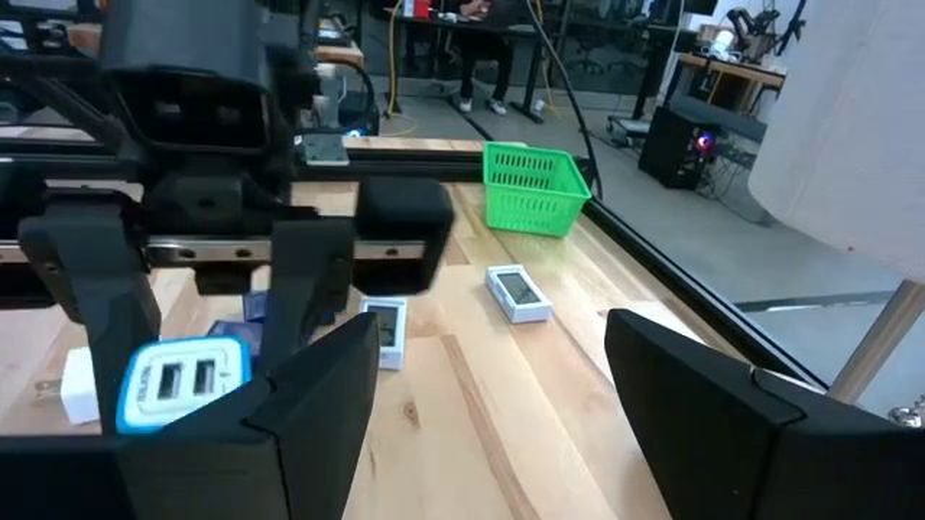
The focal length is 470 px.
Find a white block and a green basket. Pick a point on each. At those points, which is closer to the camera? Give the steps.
White block: pixel (78, 384), depth ≈ 24.3 cm
Green basket: pixel (538, 192), depth ≈ 49.2 cm
Depths: 24.3 < 49.2
Closer: white block
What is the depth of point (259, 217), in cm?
18.5
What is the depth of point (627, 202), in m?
2.99
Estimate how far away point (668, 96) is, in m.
3.37
